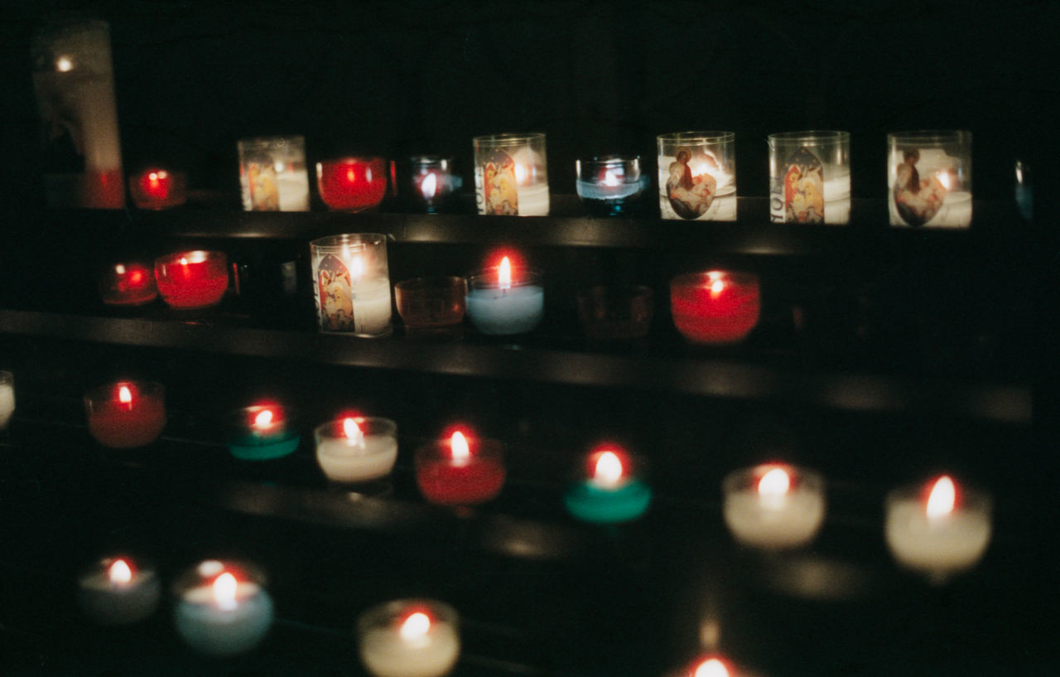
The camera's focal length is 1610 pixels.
- depth of the red wax candle at column 460, row 470: 1.139 m
- the spot at column 82, row 68 depth value: 1.307 m
- distance between the glass votive holder at column 937, row 526 and the red candle in glass at column 715, row 306: 0.203 m
- greater camera distance (the spot at column 265, row 386, the lit candle at column 774, row 505): the spot at column 265, row 386
- depth of the glass votive holder at column 937, row 526: 1.040 m
